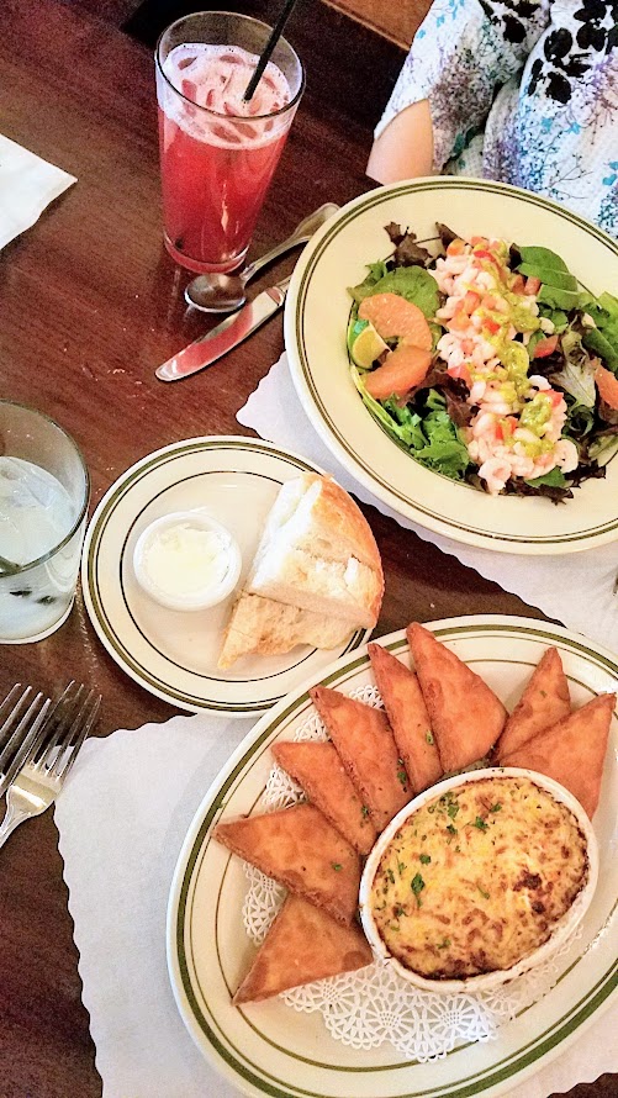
Operator: How far does the bread wedge seen at <307, 574> extend at its longest? Answer in a sentence.
Robot: The true length of the bread wedge seen at <307, 574>, not its pixel size, is 4.8 inches.
Operator: Let me know whether the bread wedge seen at <307, 574> exceeds 2 inches in width. Yes or no?
Robot: Yes
Operator: Quick check: width of the white plate with green rim seen at <195, 633>? Answer in a sentence.
Robot: The true width of the white plate with green rim seen at <195, 633> is 6.5 inches.
Operator: In the real world, how long is the clear glass tumbler seen at <220, 132>? Answer in a sentence.
Robot: The estimated length of the clear glass tumbler seen at <220, 132> is 6.1 inches.
Operator: Edge to edge, how wide is the clear glass tumbler seen at <220, 132>? Answer in a sentence.
Robot: The breadth of the clear glass tumbler seen at <220, 132> is about 2.9 inches.
